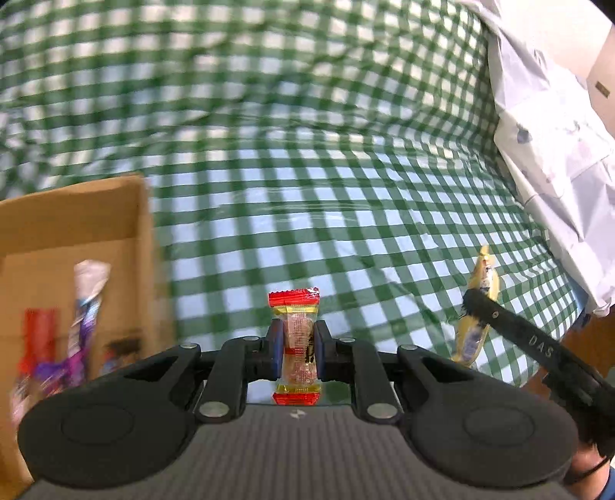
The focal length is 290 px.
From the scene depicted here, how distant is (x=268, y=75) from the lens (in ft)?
1.467

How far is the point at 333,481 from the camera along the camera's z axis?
38 millimetres

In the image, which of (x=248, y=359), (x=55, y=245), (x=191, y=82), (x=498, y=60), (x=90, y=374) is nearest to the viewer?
(x=248, y=359)

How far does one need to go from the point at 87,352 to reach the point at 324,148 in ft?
1.785

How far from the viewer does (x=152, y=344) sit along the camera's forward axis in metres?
0.188

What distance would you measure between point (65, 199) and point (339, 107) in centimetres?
53.1

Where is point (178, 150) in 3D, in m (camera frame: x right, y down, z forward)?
(-0.224, -0.196, 0.470)

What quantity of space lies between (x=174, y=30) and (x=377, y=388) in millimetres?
554

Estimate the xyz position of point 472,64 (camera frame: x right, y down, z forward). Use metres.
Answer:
(0.480, -0.534, 0.549)

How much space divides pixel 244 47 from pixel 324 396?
1.832ft

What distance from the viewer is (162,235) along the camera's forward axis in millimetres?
379

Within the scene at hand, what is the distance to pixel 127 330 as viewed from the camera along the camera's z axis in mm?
270

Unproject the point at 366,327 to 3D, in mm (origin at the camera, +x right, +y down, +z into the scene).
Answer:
(91, 95, 371)

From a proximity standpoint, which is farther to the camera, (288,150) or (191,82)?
(288,150)

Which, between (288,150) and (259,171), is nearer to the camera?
(259,171)

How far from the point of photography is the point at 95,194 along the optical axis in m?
0.255

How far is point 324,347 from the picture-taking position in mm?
103

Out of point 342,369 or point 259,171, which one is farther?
point 259,171

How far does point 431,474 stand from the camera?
0.121 feet

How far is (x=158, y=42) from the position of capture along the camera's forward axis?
342mm

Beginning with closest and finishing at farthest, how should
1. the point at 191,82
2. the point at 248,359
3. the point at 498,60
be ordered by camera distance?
the point at 248,359
the point at 191,82
the point at 498,60

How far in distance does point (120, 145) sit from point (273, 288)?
389 mm

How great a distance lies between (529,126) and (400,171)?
0.474 m
